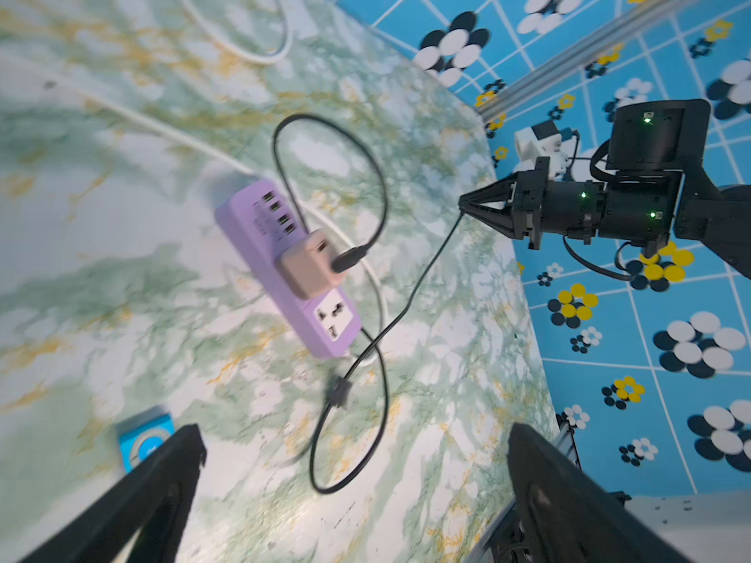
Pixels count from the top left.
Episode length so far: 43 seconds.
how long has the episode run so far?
43 seconds
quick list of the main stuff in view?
A purple power strip with a beige plug-in block, black and white cables, and a black robot arm by a marble-patterned table.
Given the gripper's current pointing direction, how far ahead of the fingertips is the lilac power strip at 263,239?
Roughly 18.5 cm
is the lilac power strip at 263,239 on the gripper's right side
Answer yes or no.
No
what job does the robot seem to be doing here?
Handling a black cable
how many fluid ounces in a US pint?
There are 16 US fluid ounces in a US pint.
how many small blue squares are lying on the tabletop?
There is one.
